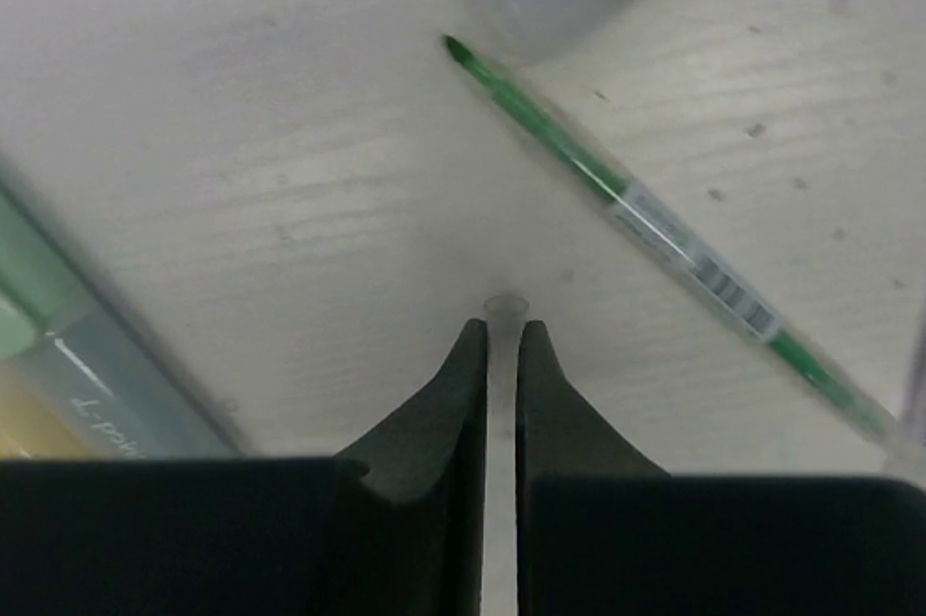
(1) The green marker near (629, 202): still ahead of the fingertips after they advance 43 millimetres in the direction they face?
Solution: no
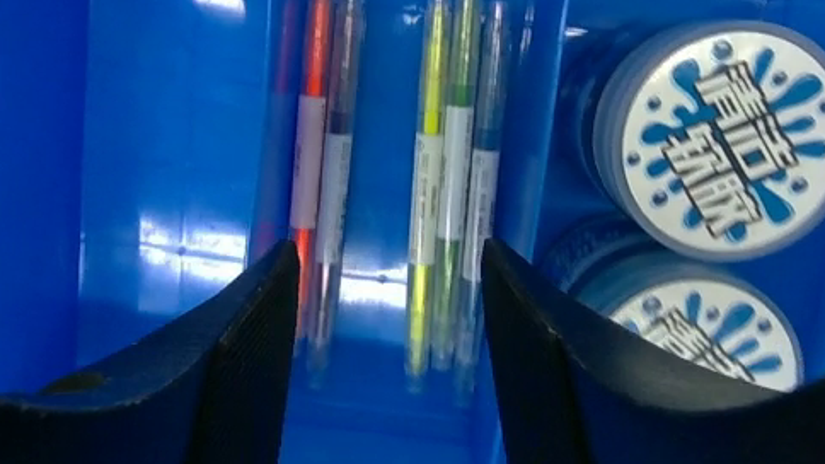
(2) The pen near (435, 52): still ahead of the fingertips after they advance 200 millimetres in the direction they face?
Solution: no
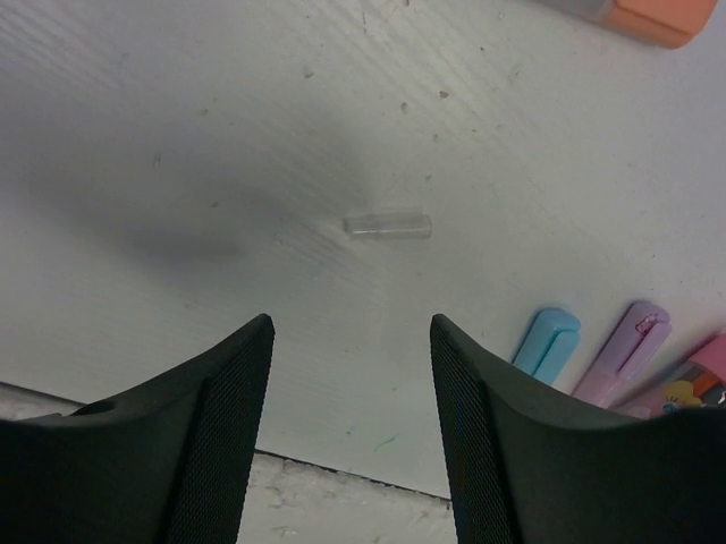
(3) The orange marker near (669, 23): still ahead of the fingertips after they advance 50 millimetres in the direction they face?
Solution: yes
